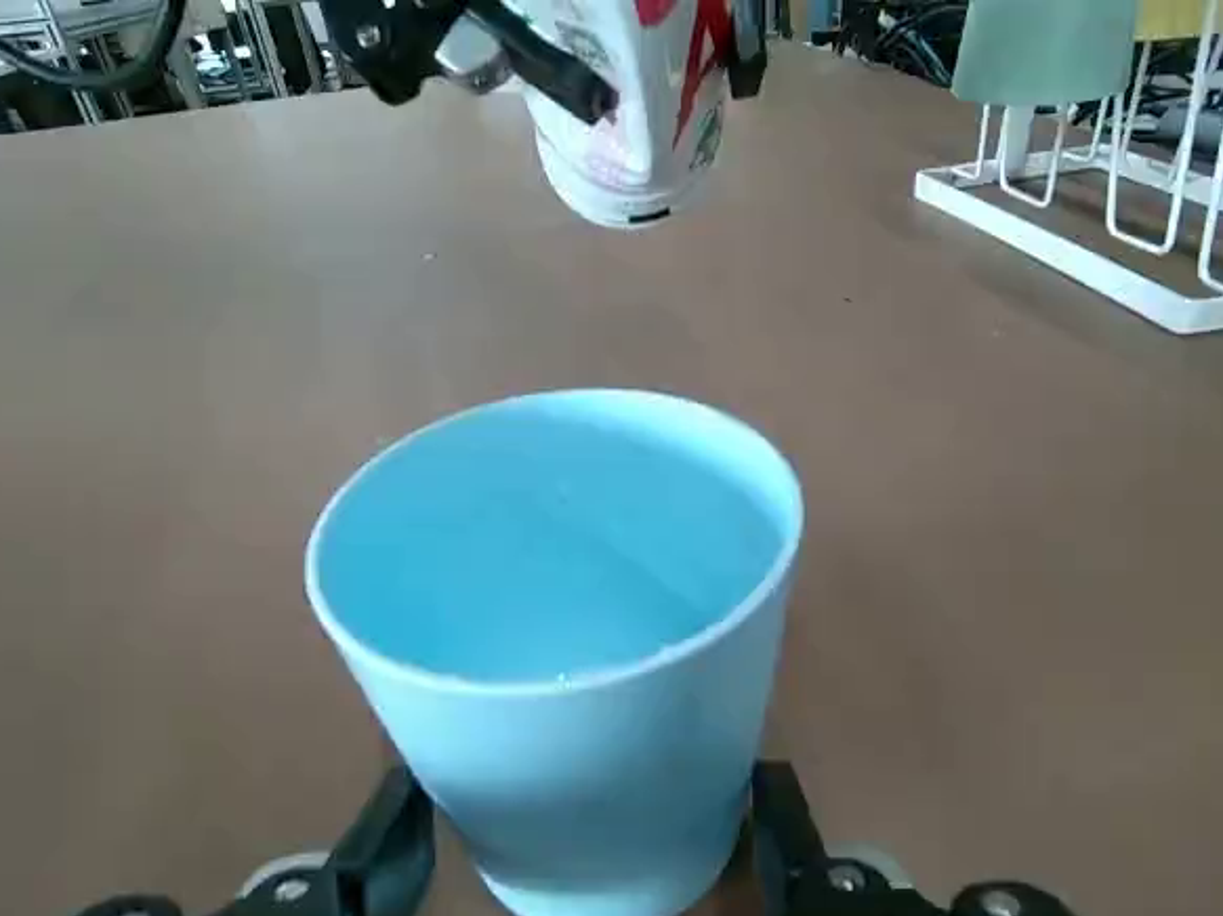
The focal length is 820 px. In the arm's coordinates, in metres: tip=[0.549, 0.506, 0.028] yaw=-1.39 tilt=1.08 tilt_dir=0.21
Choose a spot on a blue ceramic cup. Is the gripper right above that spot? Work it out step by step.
Blue ceramic cup: at (547, 583)
Spot straight below the gripper: (609, 862)
Gap right in the picture ~ -0.009 m
Gap up in the picture ~ 0.036 m
Picture right, in the arm's axes = (cos(yaw), sin(yaw)) = (cos(-1.39), sin(-1.39)) = (0.180, -0.984)
Picture up, in the arm's axes = (-sin(yaw), cos(yaw)) = (0.984, 0.180)
Move = gap right * picture right + gap up * picture up = -0.009 * (0.180, -0.984) + 0.036 * (0.984, 0.180) = (0.034, 0.015) m
Goal = tip + move = (0.549, 0.506) + (0.034, 0.015) = (0.583, 0.521) m
Distance to move = sqrt(0.034**2 + 0.015**2) = 0.037 m
Lined up (within 0.02 m)? 0.037 >= 0.02, so no
